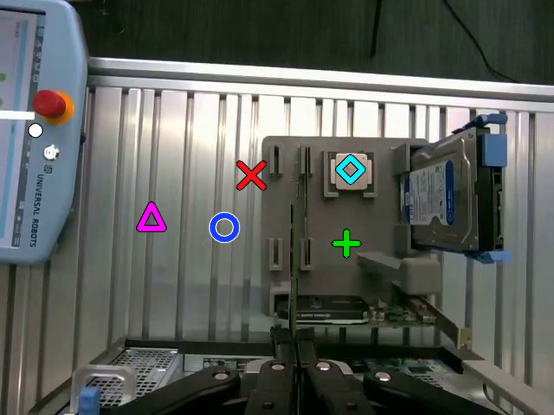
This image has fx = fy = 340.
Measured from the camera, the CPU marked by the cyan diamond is 40.2 centimetres away.
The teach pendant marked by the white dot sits 37.0 centimetres from the camera.
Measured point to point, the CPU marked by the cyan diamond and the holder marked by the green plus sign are 8.8 centimetres apart.
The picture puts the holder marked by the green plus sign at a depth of 41.3 centimetres.
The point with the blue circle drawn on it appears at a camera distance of 41.3 centimetres.
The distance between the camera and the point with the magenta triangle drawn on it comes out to 41.0 centimetres.
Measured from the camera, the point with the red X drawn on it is 41.7 centimetres away.
